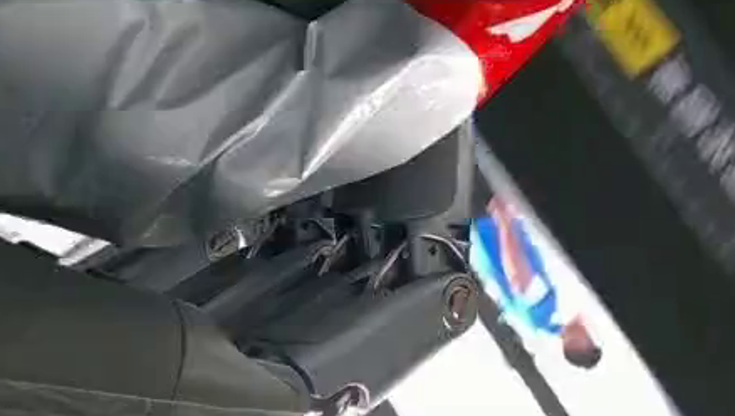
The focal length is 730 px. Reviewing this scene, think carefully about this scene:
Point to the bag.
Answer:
(254, 79)

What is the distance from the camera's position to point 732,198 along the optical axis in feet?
0.846

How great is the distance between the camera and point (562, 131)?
0.889ft

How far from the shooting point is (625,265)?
263mm

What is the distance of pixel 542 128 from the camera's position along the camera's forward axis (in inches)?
10.74

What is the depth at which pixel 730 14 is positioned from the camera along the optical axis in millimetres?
264

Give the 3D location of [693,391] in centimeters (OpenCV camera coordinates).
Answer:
(11.7, 6.6, 25.5)

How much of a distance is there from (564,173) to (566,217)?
0.054 feet

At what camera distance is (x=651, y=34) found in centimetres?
26.8

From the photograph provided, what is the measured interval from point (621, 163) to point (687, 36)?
0.055m

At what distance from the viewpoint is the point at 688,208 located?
26.0 cm

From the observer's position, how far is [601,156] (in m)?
0.268

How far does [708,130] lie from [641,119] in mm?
25

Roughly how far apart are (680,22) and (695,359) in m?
0.126

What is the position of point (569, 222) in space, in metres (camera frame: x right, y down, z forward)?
(0.076, 0.005, 0.268)
